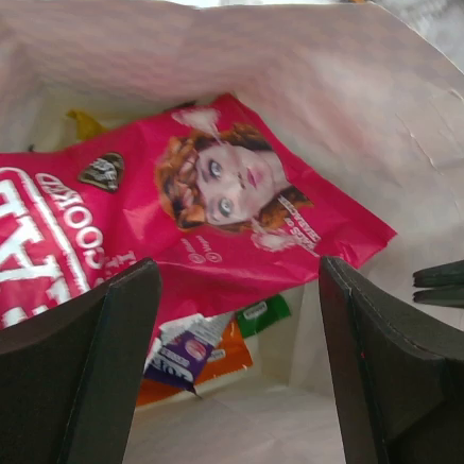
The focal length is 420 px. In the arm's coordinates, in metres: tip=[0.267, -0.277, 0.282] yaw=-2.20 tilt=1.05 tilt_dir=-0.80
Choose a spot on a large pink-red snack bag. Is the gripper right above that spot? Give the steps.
Large pink-red snack bag: at (194, 188)
Spot straight below the gripper: (201, 270)
Offset right in the picture: about 0.002 m
Offset up in the picture: about 0.053 m
Picture right, in the arm's axes = (cos(yaw), sin(yaw)) = (cos(-2.20), sin(-2.20)) = (-0.589, -0.808)
Picture up, in the arm's axes = (-sin(yaw), cos(yaw)) = (0.808, -0.589)
Move = offset right * picture right + offset up * picture up = 0.002 * (-0.589, -0.808) + 0.053 * (0.808, -0.589) = (0.042, -0.033) m
New position = tip + move = (0.267, -0.277) + (0.042, -0.033) = (0.309, -0.310) m
Distance to move = sqrt(0.042^2 + (-0.033)^2) = 0.053 m
Lined up (within 0.02 m)? 0.053 >= 0.02, so no
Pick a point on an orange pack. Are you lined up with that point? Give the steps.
Orange pack: at (229, 357)
Spot straight below the gripper: (201, 270)
Offset right in the picture: about 0.052 m
Offset up in the picture: about -0.075 m
Picture right, in the arm's axes = (cos(yaw), sin(yaw)) = (cos(-2.20), sin(-2.20)) = (-0.589, -0.808)
Picture up, in the arm's axes = (-sin(yaw), cos(yaw)) = (0.808, -0.589)
Move = offset right * picture right + offset up * picture up = 0.052 * (-0.589, -0.808) + (-0.075) * (0.808, -0.589) = (-0.091, 0.002) m
New position = tip + move = (0.267, -0.277) + (-0.091, 0.002) = (0.176, -0.275) m
Distance to move = sqrt((-0.091)^2 + 0.002^2) = 0.091 m
Lined up (within 0.02 m)? 0.091 >= 0.02, so no
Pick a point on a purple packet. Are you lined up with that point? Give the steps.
Purple packet: at (177, 363)
Spot straight below the gripper: (201, 270)
Offset right in the picture: about 0.001 m
Offset up in the picture: about -0.070 m
Picture right, in the arm's axes = (cos(yaw), sin(yaw)) = (cos(-2.20), sin(-2.20)) = (-0.589, -0.808)
Picture up, in the arm's axes = (-sin(yaw), cos(yaw)) = (0.808, -0.589)
Move = offset right * picture right + offset up * picture up = 0.001 * (-0.589, -0.808) + (-0.070) * (0.808, -0.589) = (-0.057, 0.040) m
New position = tip + move = (0.267, -0.277) + (-0.057, 0.040) = (0.210, -0.237) m
Distance to move = sqrt((-0.057)^2 + 0.040^2) = 0.070 m
Lined up (within 0.02 m)? 0.070 >= 0.02, so no
